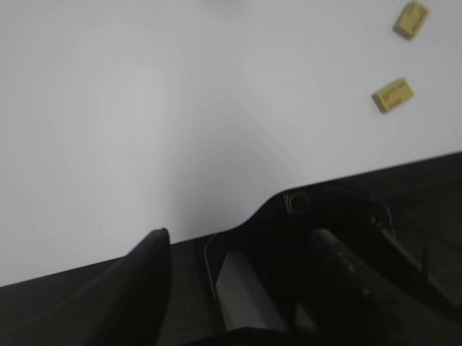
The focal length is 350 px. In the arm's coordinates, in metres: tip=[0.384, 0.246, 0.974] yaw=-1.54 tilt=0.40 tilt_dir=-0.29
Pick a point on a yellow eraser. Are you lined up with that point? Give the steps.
Yellow eraser: pixel (395, 94)
Spot straight below the gripper: (206, 202)
Error right in the image ≈ 0.173 m
Error up in the image ≈ 0.100 m
Image right, in the arm's axes = (cos(yaw), sin(yaw)) = (cos(-1.54), sin(-1.54)) = (0.031, -1.000)
Image up, in the arm's axes = (-sin(yaw), cos(yaw)) = (1.000, 0.031)
Move = error right × image right + error up × image up = 0.173 × (0.031, -1.000) + 0.100 × (1.000, 0.031) = (0.105, -0.170) m
Target = tip + move = (0.384, 0.246) + (0.105, -0.170) = (0.489, 0.076) m
Distance to move = √(0.105² + (-0.170)²) = 0.200 m
Lined up (within 0.02 m)? 0.200 ≥ 0.02, so no
